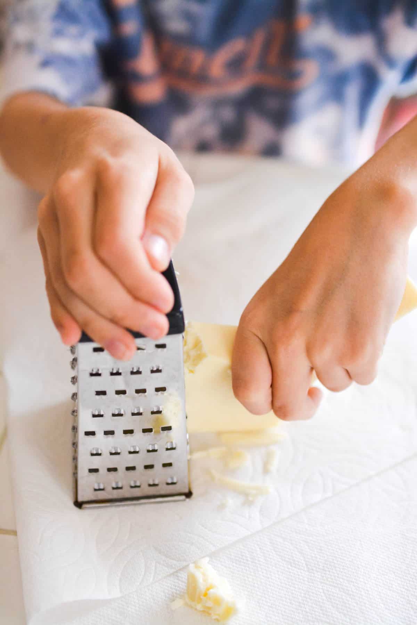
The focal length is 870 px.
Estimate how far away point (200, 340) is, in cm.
42.9
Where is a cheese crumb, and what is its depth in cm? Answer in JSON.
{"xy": [252, 438], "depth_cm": 46.8}
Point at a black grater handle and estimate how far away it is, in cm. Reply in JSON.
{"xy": [171, 315], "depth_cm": 36.9}
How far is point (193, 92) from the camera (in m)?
0.626
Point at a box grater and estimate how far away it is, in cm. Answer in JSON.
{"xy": [130, 420], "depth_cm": 41.5}
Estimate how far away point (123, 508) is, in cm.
44.0
